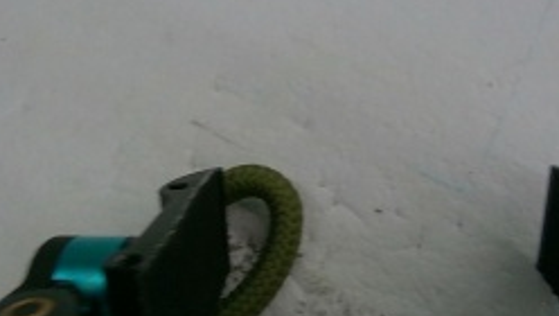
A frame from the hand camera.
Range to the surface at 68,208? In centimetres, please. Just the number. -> 11.2
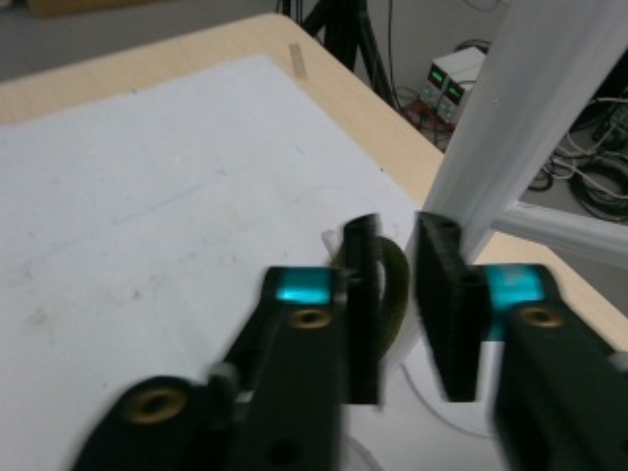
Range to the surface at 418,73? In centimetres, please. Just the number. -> 155.5
